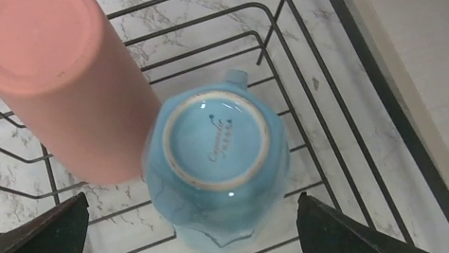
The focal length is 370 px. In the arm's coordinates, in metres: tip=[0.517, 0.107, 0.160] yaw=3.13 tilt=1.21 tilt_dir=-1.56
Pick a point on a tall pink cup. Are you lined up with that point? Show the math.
Tall pink cup: pixel (47, 49)
Going straight down, the gripper lands at: (193, 213)
Offset right in the image ~ -0.062 m
Offset up in the image ~ 0.067 m
Image right, in the arm's axes = (cos(yaw), sin(yaw)) = (cos(3.13), sin(3.13)) = (-1.000, 0.012)
Image up, in the arm's axes = (-sin(yaw), cos(yaw)) = (-0.012, -1.000)
Move = offset right * image right + offset up * image up = -0.062 * (-1.000, 0.012) + 0.067 * (-0.012, -1.000) = (0.061, -0.068) m
Goal = tip + move = (0.517, 0.107) + (0.061, -0.068) = (0.578, 0.039) m
Distance to move = sqrt(0.061**2 + (-0.068)**2) = 0.091 m
Lined up (within 0.02 m)? 0.091 >= 0.02, so no
